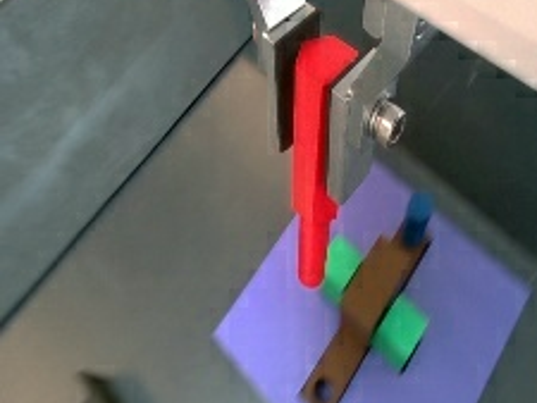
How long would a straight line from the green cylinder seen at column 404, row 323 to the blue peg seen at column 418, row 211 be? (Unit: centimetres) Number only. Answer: 7.7
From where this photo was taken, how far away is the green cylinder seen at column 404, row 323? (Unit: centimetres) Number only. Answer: 31.9
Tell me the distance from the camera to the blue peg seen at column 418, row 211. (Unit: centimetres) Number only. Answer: 33.5
